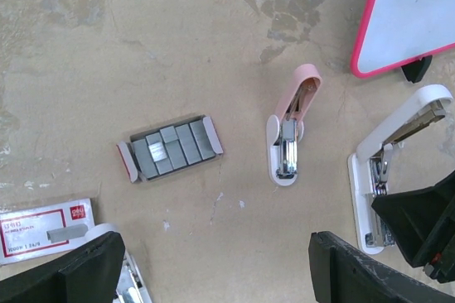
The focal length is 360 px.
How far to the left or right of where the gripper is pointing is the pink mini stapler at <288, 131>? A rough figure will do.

I'd say 2 in right.

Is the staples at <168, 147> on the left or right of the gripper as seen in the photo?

I'm going with left.

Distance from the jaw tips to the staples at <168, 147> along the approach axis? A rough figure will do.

Still 6 in.

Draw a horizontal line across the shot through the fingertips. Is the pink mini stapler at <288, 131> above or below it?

In the shot, the pink mini stapler at <288, 131> is above the fingertips.

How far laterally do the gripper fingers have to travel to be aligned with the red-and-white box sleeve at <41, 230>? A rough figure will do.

Best guess: 5 in left.

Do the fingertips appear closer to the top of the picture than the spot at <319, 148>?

No.

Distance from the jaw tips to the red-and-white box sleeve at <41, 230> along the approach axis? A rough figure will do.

About 3 in, forward only.

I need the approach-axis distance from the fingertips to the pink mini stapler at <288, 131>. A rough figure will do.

Still 7 in.

